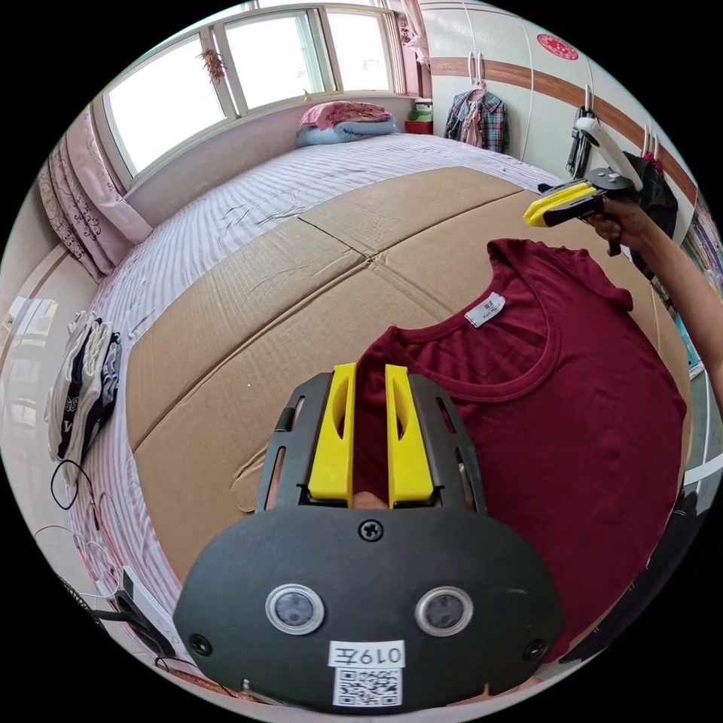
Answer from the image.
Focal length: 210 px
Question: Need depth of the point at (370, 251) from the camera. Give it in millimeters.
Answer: 357 millimeters.

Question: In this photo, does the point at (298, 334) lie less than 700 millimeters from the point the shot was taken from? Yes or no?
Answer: Yes.

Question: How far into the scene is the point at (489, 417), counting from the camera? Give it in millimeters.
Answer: 204 millimeters.

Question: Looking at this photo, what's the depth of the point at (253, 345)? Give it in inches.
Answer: 11.7 inches.

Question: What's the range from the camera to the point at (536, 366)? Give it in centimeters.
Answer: 21.5 centimeters.

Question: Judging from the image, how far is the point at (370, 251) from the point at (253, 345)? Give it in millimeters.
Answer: 261 millimeters.

